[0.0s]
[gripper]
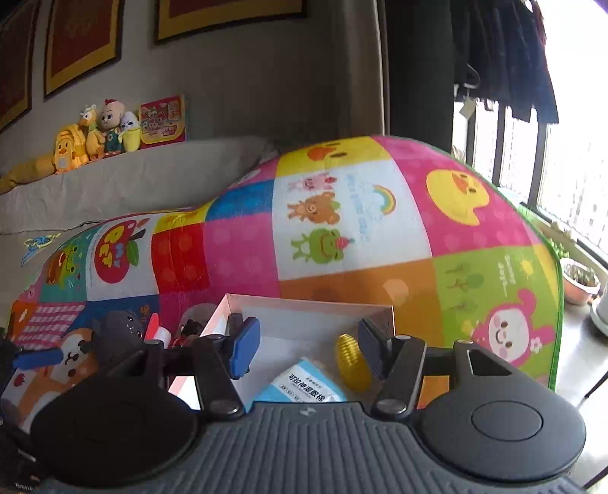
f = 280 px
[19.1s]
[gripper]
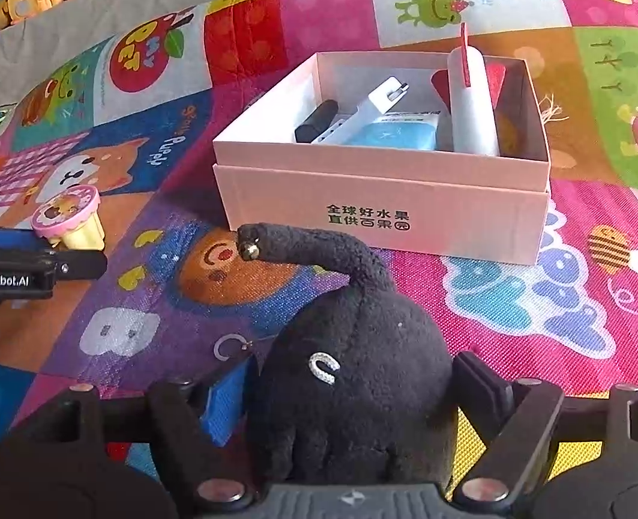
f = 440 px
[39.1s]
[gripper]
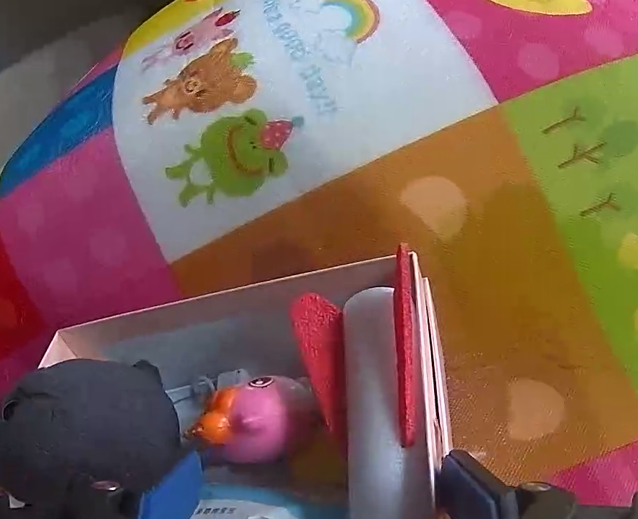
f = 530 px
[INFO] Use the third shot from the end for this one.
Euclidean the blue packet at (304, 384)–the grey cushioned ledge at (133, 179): 42.8 inches
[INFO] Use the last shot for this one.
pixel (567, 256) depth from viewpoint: 10.0 inches
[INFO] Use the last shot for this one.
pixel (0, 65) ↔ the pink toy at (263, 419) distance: 44.5 inches
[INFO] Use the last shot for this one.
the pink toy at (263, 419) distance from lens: 7.8 inches
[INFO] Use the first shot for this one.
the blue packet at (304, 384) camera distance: 9.5 inches
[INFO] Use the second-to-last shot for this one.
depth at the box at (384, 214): 9.9 inches
